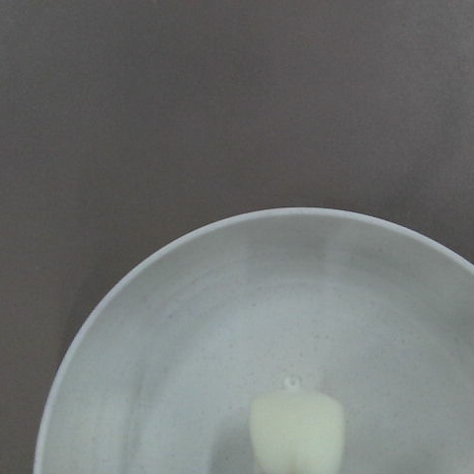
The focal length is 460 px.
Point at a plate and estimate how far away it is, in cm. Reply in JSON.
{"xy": [186, 326], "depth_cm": 19.1}
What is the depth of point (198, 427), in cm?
18.9
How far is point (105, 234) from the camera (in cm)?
20.8
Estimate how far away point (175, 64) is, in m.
0.21
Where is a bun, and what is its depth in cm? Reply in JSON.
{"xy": [298, 432], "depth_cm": 15.8}
